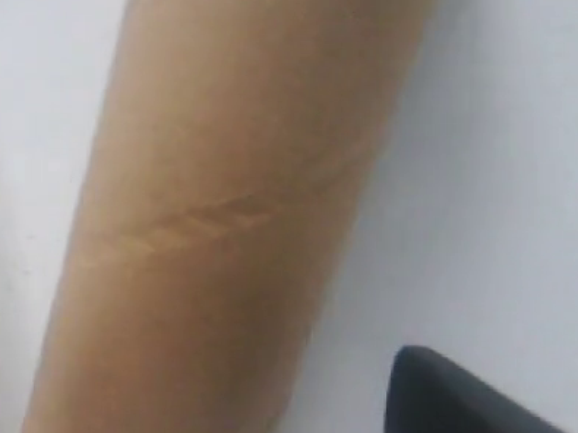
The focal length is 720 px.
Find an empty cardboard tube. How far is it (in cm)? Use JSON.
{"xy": [217, 262], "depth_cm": 11.2}
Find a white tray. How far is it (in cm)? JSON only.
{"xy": [511, 187], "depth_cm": 13.9}
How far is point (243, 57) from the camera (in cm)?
10.6
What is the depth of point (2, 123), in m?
0.182
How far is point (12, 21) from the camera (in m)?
0.177
